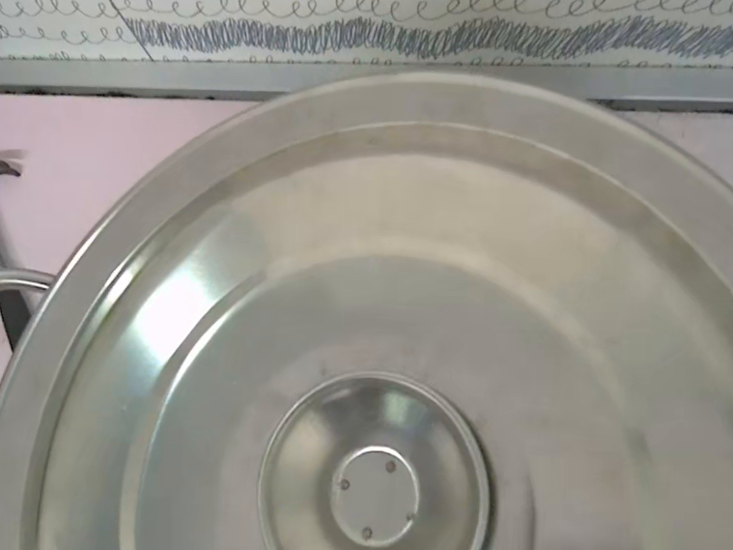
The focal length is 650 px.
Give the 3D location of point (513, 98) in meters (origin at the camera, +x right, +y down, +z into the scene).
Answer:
(0.047, -0.052, 0.216)

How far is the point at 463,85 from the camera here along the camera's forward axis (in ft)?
0.722

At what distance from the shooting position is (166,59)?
48.2 cm

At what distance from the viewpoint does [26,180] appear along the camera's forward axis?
1.481ft

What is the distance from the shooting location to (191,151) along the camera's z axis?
225mm

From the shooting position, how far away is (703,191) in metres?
0.195

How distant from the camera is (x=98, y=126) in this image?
0.458 m

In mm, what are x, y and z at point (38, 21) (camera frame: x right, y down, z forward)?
(-238, -169, 465)

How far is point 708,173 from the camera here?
196mm

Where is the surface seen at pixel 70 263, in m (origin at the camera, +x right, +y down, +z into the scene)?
(-0.103, -0.003, 0.220)

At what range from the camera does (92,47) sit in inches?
19.04

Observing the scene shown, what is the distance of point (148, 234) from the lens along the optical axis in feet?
0.724
